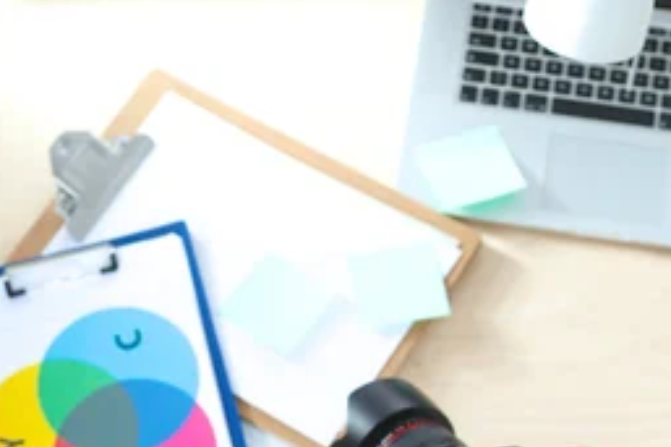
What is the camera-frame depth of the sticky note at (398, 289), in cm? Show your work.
Edge pixels: (349, 285), (446, 286)
Actual span across the view ≈ 7.9 cm
Span in the image = √((446 − 349)² + (286 − 285)²) = 97 px
Focal length ≈ 1540 px
Depth = focal length × actual span ÷ span in the image = 1540 × 7.9 ÷ 97 = 125.4 cm
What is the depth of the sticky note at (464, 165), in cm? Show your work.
Edge pixels: (423, 193), (514, 157)
Actual span across the view ≈ 8.2 cm
Span in the image = √((514 − 423)² + (193 − 157)²) = 98 px
Depth = focal length × actual span ÷ span in the image = 1540 × 8.2 ÷ 98 = 128.9 cm
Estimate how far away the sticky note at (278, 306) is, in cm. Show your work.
Edge pixels: (244, 276), (316, 336)
Actual span across the view ≈ 7.5 cm
Span in the image = √((316 − 244)² + (336 − 276)²) = 94 px
Depth = focal length × actual span ÷ span in the image = 1540 × 7.5 ÷ 94 = 122.9 cm
